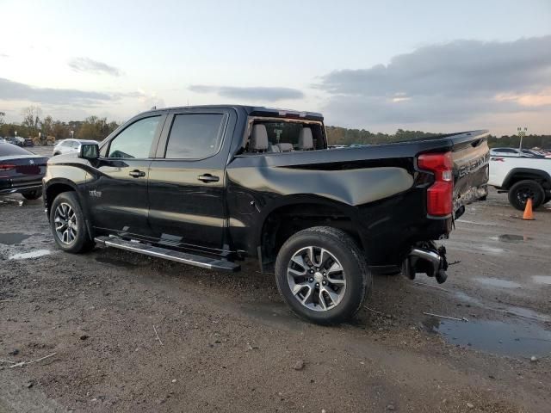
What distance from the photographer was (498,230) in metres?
8.80

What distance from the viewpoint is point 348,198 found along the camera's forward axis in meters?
3.68

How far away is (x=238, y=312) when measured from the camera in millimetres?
4203

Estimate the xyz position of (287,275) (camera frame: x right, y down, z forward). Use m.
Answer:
(0.11, 0.62, 4.02)

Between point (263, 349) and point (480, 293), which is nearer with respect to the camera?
point (263, 349)

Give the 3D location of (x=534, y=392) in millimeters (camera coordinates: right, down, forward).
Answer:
(1677, 1208, 2898)

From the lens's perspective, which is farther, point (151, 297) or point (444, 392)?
point (151, 297)

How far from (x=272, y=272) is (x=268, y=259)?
146 mm

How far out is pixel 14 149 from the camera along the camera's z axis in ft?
35.7

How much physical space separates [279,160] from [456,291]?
8.35ft

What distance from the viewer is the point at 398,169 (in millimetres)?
3482

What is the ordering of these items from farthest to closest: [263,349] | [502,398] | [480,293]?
[480,293] → [263,349] → [502,398]

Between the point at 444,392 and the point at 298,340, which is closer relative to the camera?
the point at 444,392

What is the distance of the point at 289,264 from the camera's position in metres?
4.02

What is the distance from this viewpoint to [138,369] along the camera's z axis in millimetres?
3129

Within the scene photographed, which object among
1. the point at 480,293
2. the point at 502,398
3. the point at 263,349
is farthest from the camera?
the point at 480,293

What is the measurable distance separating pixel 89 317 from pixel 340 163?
2.60 m

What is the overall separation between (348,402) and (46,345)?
233 centimetres

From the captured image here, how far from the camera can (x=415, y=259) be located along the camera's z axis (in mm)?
3748

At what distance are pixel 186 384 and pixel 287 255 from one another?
1456 millimetres

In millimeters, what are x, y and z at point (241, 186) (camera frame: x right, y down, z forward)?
(-325, -193, 4277)

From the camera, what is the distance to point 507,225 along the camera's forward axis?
9.34 meters

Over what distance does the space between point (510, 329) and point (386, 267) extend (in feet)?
4.30
